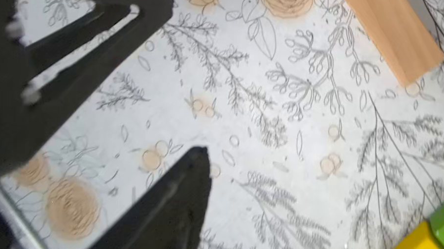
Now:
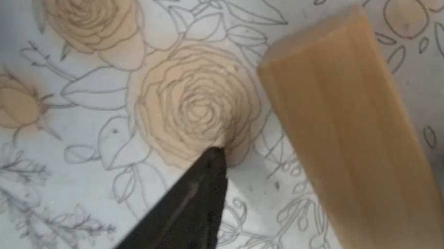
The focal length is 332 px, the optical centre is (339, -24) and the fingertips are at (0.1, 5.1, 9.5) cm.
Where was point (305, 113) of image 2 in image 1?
out of view
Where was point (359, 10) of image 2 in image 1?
out of view
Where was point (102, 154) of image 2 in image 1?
[243, 14]
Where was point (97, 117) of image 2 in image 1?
out of view
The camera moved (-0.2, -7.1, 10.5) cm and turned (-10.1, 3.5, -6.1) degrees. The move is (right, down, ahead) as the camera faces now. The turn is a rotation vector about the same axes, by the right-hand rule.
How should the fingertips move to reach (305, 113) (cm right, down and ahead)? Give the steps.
Same point in image 1: out of view, so can't triangulate
Depth ≈ 8.0 cm
Right of the camera ≈ -0.8 cm
Down from the camera ≈ 3.1 cm
From the fingertips = (right, down, depth) − fingertips = (-0.8, 3.1, 8.0) − (0.1, 5.1, 9.5) = (-0.9, -2.0, -1.5) cm
Is that point where the fingertips would close? no
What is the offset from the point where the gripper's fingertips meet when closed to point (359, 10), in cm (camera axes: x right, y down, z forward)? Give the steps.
Same point in image 1: out of view, so can't triangulate
Depth ≈ 8.7 cm
Right of the camera = (x − centre x) × depth / focal length = (359 − 339) × 8.7 / 332 = 0.5 cm
Down from the camera = (y − centre y) × depth / focal length = (10 − (-24)) × 8.7 / 332 = 0.9 cm
From the fingertips = (right, down, depth) − fingertips = (0.5, 0.9, 8.7) − (0.1, 5.1, 9.5) = (0.4, -4.2, -0.8) cm
Is that point where the fingertips would close? no
